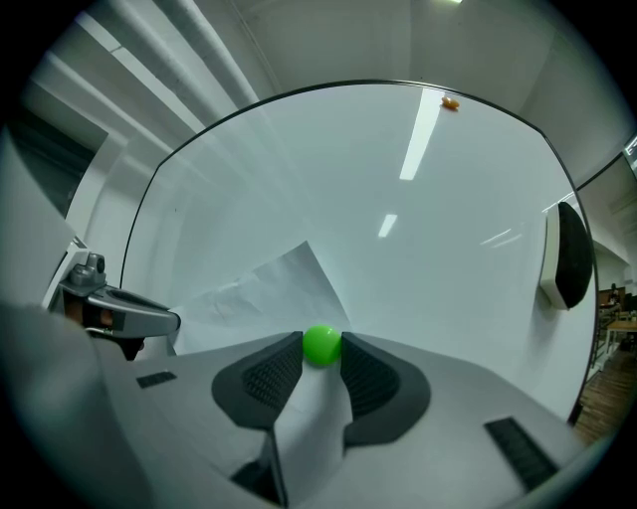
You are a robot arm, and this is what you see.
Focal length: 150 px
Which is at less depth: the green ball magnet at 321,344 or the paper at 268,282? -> The green ball magnet is in front.
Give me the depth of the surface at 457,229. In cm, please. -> Depth: 9.8 centimetres.
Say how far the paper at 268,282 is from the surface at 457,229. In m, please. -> The distance is about 0.168 metres.
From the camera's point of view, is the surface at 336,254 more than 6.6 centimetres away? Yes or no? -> Yes.
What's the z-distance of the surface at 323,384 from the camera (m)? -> I'd say 0.096 metres.
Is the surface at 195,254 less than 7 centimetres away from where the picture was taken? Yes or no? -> No.
